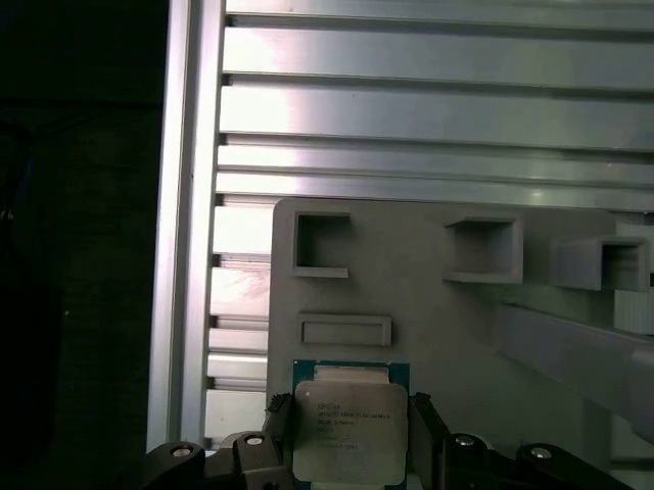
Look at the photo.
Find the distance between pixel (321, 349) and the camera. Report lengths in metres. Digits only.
0.252
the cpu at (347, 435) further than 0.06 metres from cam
Yep
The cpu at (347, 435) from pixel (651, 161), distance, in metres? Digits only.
0.265
